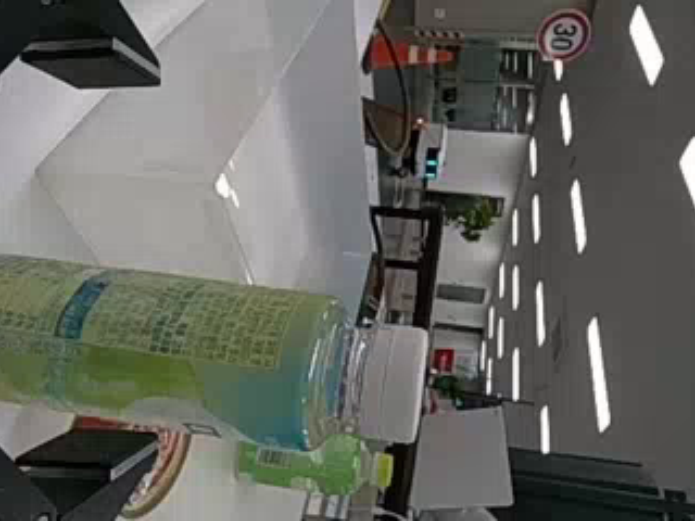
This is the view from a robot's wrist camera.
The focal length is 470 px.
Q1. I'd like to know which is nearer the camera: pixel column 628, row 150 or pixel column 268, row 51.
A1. In the comparison between pixel column 628, row 150 and pixel column 268, row 51, the closer to the camera is pixel column 268, row 51.

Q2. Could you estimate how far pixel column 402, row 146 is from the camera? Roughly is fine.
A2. The z-distance from the camera to pixel column 402, row 146 is 2.1 metres.

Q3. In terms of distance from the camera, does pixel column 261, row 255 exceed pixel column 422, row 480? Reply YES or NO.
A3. NO

